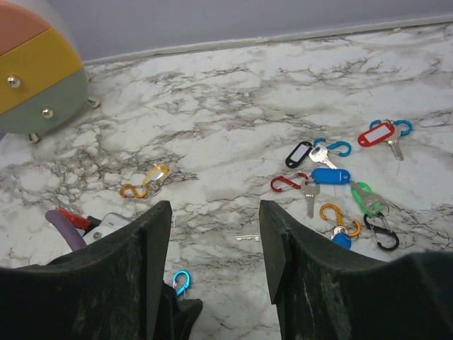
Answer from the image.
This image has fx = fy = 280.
In this image, the red carabiner @ (280, 178) sits on the gripper's right.
The gap between the jaw tips and the red tag @ (383, 130) is about 0.325 m.
Taken left-right from the claw, the blue carabiner @ (334, 144) is located 0.160 m right.
I need to move sideways to line up with the orange carabiner @ (124, 187), and the move is 0.161 m left.
